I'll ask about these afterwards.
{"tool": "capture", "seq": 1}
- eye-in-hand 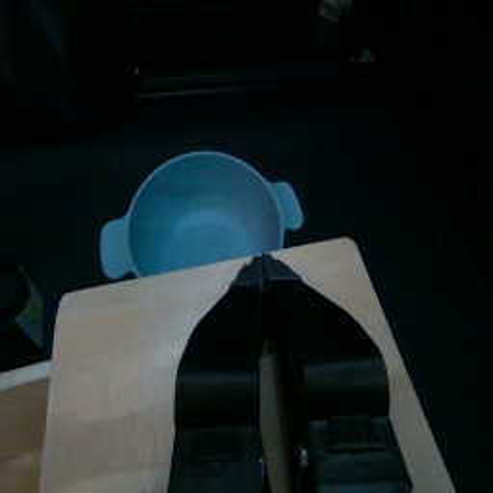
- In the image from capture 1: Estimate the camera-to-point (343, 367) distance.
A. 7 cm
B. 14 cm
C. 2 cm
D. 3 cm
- A. 7 cm
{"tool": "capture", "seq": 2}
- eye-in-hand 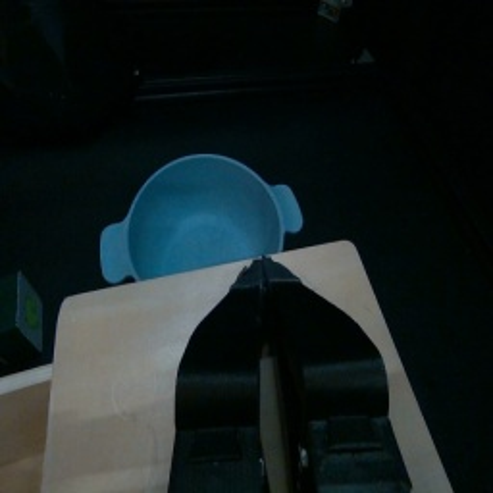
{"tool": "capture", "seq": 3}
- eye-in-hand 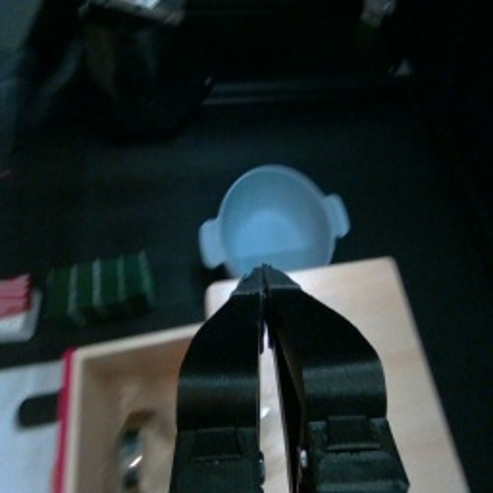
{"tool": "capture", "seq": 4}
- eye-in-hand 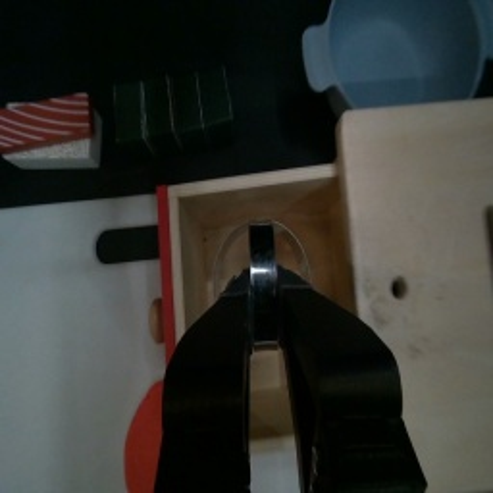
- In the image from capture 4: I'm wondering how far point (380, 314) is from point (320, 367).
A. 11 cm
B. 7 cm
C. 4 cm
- A. 11 cm
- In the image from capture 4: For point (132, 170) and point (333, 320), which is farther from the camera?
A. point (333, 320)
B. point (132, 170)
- B. point (132, 170)
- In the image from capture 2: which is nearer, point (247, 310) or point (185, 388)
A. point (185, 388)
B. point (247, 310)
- A. point (185, 388)
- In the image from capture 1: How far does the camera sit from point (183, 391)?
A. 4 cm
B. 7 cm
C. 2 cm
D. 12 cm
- B. 7 cm
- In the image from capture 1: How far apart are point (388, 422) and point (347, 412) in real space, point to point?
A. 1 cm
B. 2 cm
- A. 1 cm
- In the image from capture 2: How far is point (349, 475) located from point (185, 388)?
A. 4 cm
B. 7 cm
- A. 4 cm
